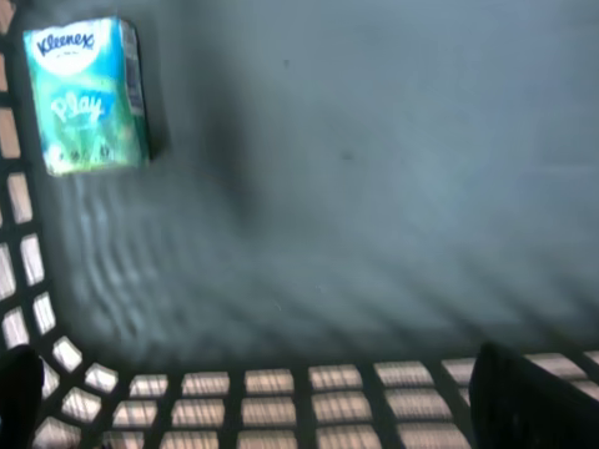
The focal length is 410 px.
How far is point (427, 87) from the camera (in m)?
0.216
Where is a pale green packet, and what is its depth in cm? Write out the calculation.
Position in the image: (84, 51)
Opposite edges: (34, 101), (141, 90)
Size in pixels = √((141 - 34)² + (101 - 90)²) = 108 px
Physical size ≈ 5.4 cm
Depth = focal length × physical size / size in pixels = 410 × 5.4 / 108 = 20.5 cm
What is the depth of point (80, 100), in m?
0.205
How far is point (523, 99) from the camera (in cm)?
21.3
